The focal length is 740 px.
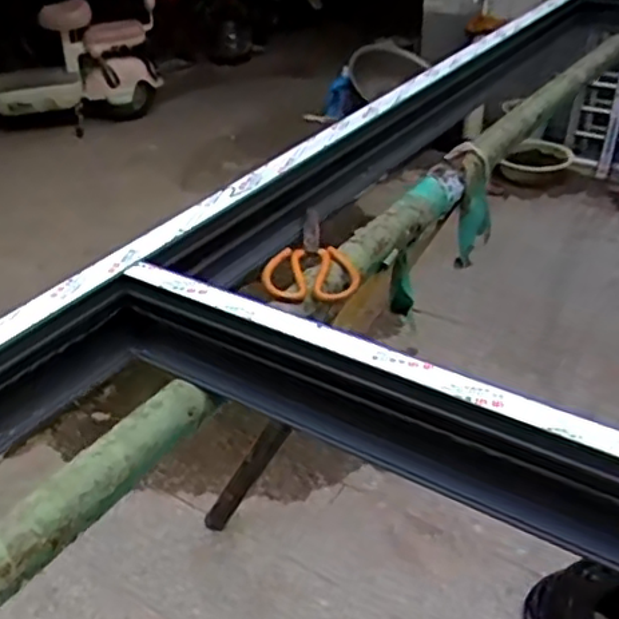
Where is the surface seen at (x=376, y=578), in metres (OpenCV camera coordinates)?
(0.161, 0.652, 1.795)

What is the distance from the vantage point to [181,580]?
1.755 metres

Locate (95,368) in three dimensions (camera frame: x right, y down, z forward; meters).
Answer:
(-0.199, 0.055, 0.678)

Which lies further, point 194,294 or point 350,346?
point 194,294

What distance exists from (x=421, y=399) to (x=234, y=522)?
4.945 ft

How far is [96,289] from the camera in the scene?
0.662m

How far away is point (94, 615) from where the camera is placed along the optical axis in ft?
5.466

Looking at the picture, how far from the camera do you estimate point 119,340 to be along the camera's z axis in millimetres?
693

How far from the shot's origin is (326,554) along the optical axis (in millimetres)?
1861

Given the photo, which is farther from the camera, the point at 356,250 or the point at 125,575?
the point at 125,575

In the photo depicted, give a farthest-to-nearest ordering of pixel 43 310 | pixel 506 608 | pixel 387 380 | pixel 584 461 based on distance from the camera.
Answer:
pixel 506 608, pixel 43 310, pixel 387 380, pixel 584 461

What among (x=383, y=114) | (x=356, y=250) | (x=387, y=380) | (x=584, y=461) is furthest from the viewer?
(x=383, y=114)

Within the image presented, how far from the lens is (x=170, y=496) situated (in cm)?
200.8

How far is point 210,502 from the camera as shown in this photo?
199.1 centimetres

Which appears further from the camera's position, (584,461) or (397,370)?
(397,370)

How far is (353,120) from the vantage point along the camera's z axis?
1030mm

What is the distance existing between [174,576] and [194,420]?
1260mm

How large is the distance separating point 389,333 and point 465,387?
2206 millimetres

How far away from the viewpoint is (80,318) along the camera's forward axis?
635 millimetres

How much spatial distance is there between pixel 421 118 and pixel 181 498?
1.244 metres

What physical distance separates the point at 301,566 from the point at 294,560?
0.080ft

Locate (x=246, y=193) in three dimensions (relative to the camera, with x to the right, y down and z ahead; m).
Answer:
(-0.070, -0.129, 0.828)

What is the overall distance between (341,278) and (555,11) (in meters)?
1.285
